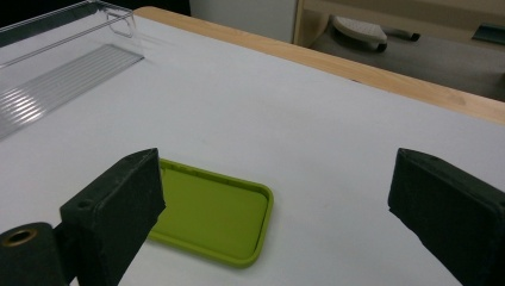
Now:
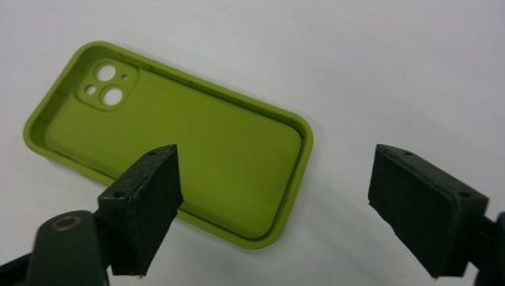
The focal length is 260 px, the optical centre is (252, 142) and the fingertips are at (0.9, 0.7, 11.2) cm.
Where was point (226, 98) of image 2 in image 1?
[220, 180]
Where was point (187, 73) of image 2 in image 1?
[196, 167]
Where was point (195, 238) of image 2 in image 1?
[196, 266]
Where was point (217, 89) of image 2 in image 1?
[214, 175]
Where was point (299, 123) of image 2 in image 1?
[264, 189]
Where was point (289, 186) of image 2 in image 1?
[261, 226]
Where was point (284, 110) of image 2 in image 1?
[254, 182]
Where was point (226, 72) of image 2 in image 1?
[219, 166]
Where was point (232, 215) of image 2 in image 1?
[222, 246]
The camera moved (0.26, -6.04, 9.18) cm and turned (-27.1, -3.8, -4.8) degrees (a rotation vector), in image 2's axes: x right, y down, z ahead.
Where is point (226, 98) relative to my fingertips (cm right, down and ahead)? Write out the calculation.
In image 1: (220, 180)
Lens distortion: small
Corrected for the turn = (220, 180) rotated by (27.1, 3.8, 4.8) degrees = (239, 52)
Shift in y = 52 - 98 = -46 px
Pixels from centre = 52 - 142 = -90 px
Depth = (focal length · move down - pixels from centre · move ahead) / shift = (260 · (-6.04) - (-90) · 9.18) / (-46) = (-1570.4 - (-826.2)) / (-46) = -744.2 / (-46) = 16.2 cm
Right of the camera = (x - centre x) · depth / focal length = (226 - 252) · 16.2 / 260 = -1.6 cm
Down from the camera = (y - centre y) · depth / focal length = (98 - 142) · 16.2 / 260 = -2.7 cm
Offset = (right, down, depth) - fingertips = (-1.6, -2.7, 16.2) - (0.9, 0.7, 11.2) = (-2.5, -3.4, 5.0) cm
Between the fingers? no
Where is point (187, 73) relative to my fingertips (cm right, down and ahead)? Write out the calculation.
In image 1: (196, 167)
Lens distortion: small
Corrected for the turn = (196, 167) rotated by (27.1, 3.8, 4.8) degrees = (214, 35)
Shift in y = 35 - 73 = -38 px
Pixels from centre = 35 - 142 = -107 px
Depth = (focal length · move down - pixels from centre · move ahead) / shift = (260 · (-6.04) - (-107) · 9.18) / (-38) = (-1570.4 - (-982.26)) / (-38) = -588.14 / (-38) = 15.5 cm
Right of the camera = (x - centre x) · depth / focal length = (187 - 252) · 15.5 / 260 = -3.9 cm
Down from the camera = (y - centre y) · depth / focal length = (73 - 142) · 15.5 / 260 = -4.1 cm
Offset = (right, down, depth) - fingertips = (-3.9, -4.1, 15.5) - (0.9, 0.7, 11.2) = (-4.8, -4.8, 4.3) cm
Between the fingers? no
